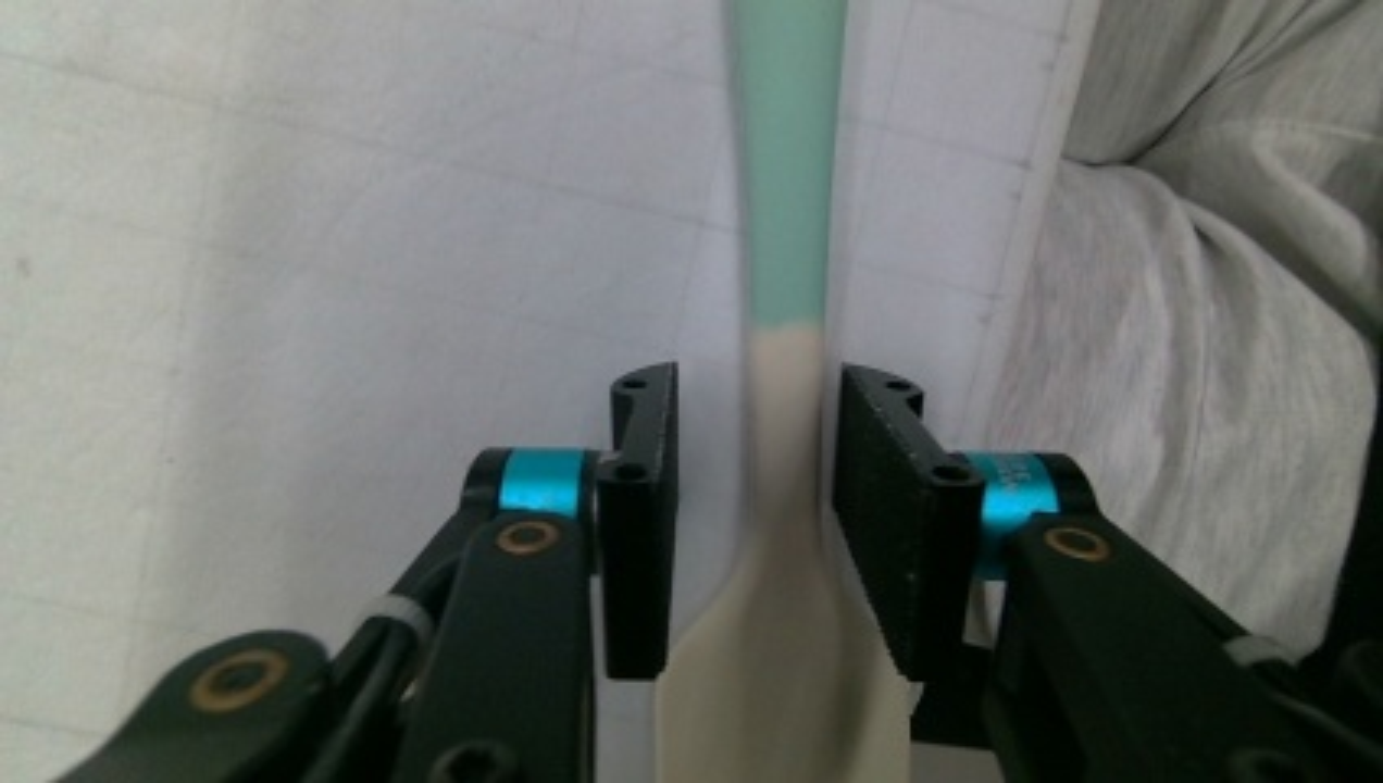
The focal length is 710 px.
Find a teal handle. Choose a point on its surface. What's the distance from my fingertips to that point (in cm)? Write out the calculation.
Where the fingertips would meet: pixel (752, 438), depth ≈ 11.4 cm
Teal handle: pixel (790, 197), depth ≈ 10.6 cm
Ahead = object depth − fingertip depth = 10.6 − 11.4 = -0.8 cm
Right of the fingertips ≈ 0.5 cm
Down from the fingertips ≈ -3.6 cm
Total distance = √(ahead² + right² + down²) = √((-0.8)² + 0.5² + (-3.6)²) = 3.7 cm
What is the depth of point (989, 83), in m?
0.107
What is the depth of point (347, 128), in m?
0.103
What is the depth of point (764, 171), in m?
0.105
